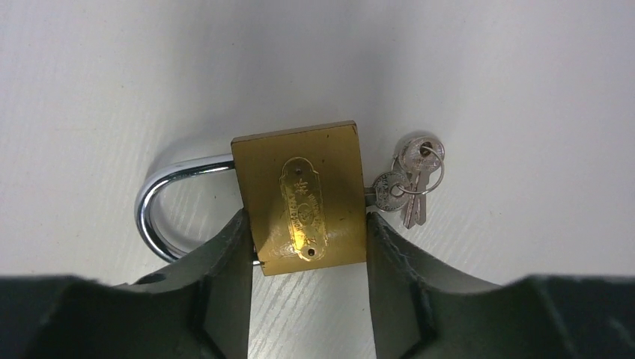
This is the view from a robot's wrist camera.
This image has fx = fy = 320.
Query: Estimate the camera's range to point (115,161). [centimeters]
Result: approximately 14.3cm
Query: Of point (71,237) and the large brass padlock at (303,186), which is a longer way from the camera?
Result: point (71,237)
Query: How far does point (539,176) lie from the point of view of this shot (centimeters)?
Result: approximately 15.6cm
